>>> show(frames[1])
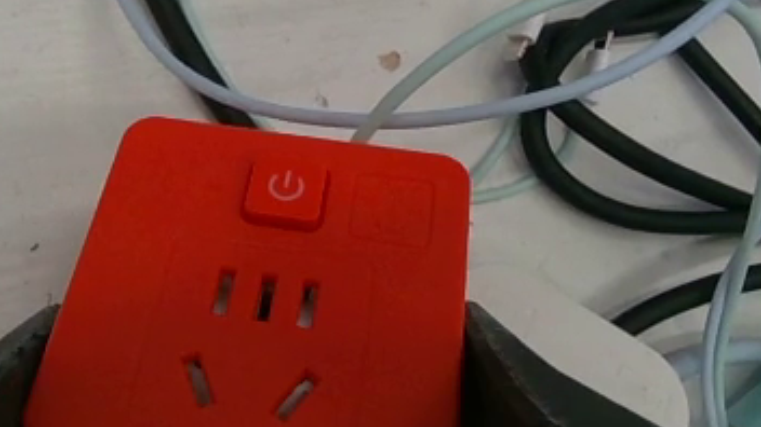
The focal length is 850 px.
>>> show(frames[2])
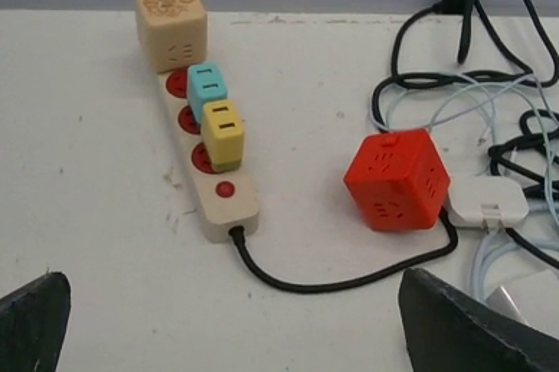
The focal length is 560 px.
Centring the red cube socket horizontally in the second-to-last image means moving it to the right.
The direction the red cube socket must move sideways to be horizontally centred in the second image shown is left.
